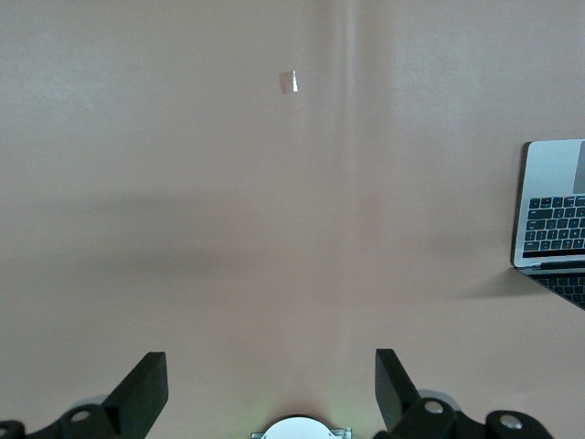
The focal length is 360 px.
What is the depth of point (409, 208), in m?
0.57
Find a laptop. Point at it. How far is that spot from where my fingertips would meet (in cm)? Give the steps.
Where the fingertips would meet: pixel (273, 357), depth ≈ 16.4 cm
Laptop: pixel (549, 237), depth ≈ 58.8 cm
Ahead = object depth − fingertip depth = 58.8 − 16.4 = 42.4 cm
Right of the fingertips ≈ 43.7 cm
Down from the fingertips ≈ -3.9 cm
Total distance = √(ahead² + right² + down²) = √(42.4² + 43.7² + (-3.9)²) = 61.0 cm
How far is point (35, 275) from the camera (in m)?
0.59
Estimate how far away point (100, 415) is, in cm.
10.4
